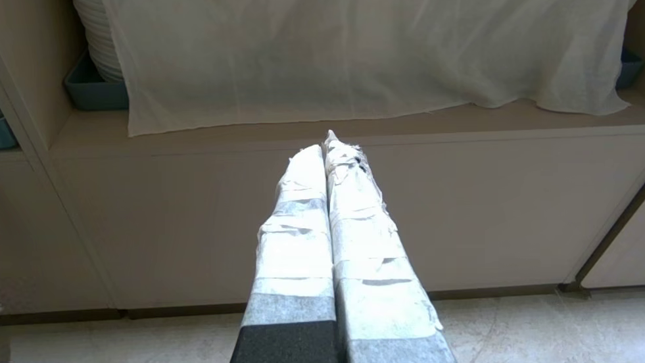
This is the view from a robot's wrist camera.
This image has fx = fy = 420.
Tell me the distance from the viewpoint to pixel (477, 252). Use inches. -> Around 27.6 inches.
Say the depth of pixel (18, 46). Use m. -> It's roughly 0.436 meters from the lens.
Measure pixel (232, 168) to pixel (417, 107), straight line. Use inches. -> Around 10.0 inches.
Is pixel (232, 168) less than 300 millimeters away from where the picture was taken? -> nope
